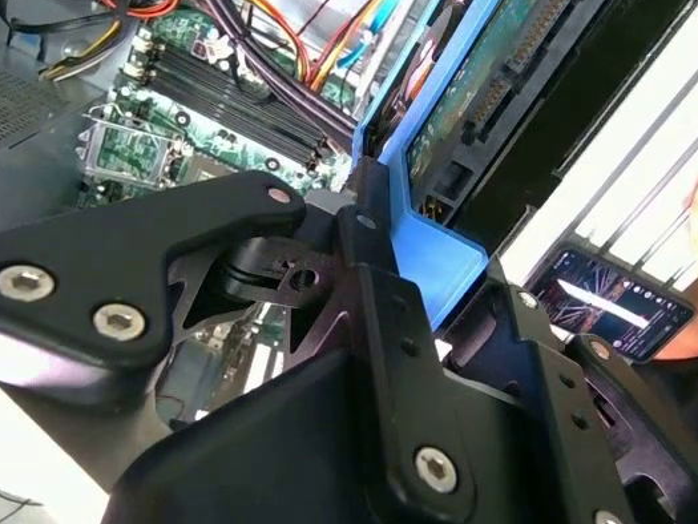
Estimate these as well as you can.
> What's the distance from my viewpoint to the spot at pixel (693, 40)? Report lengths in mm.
366 millimeters
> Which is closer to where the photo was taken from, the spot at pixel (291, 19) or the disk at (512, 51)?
the disk at (512, 51)
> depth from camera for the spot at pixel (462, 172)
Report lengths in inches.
5.1 inches
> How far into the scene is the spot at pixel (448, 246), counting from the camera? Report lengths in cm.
12.5 centimeters
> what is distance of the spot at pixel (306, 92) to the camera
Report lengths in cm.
32.3 centimeters
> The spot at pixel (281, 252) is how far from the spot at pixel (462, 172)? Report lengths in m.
0.051 meters
